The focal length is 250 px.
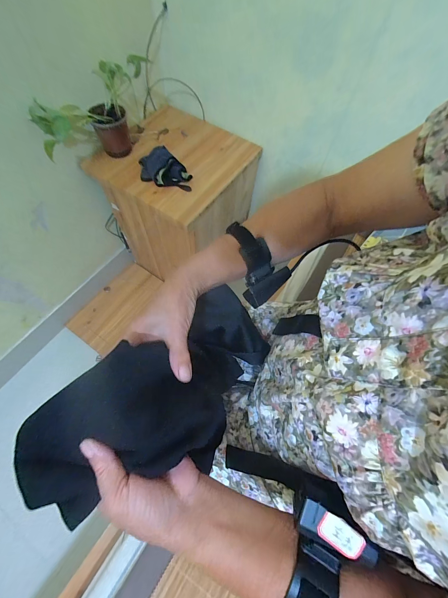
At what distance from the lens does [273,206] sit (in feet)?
1.058

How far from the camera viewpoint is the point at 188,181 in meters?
0.723

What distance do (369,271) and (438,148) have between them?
0.365 feet

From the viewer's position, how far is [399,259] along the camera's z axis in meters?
0.233

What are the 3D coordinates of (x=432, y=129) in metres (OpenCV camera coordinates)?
(0.180, -0.147, 0.219)

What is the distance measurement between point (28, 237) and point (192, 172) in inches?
20.94

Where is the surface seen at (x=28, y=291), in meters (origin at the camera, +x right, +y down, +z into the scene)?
(-0.646, -0.024, 0.836)

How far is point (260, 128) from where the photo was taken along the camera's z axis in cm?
78.8

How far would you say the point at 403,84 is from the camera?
52.7 centimetres

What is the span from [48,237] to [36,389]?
53.7 centimetres

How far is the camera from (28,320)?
87.4 cm

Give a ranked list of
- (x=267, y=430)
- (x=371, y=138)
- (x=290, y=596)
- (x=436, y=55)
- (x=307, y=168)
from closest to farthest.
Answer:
(x=290, y=596), (x=267, y=430), (x=436, y=55), (x=371, y=138), (x=307, y=168)

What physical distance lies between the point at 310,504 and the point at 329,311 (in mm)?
175

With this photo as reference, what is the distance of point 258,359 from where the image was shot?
1.300 ft

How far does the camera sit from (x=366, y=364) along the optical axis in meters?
0.221

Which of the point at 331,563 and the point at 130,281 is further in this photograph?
the point at 130,281

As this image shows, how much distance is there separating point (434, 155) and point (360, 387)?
0.207 m

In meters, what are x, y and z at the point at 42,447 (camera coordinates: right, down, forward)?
(-0.161, 0.132, 0.225)

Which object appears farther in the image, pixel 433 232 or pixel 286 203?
pixel 286 203

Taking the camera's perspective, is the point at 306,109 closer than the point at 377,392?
No

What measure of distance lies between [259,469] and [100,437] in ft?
0.738

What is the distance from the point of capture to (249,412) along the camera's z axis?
1.330 ft

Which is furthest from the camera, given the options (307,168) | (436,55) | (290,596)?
(307,168)
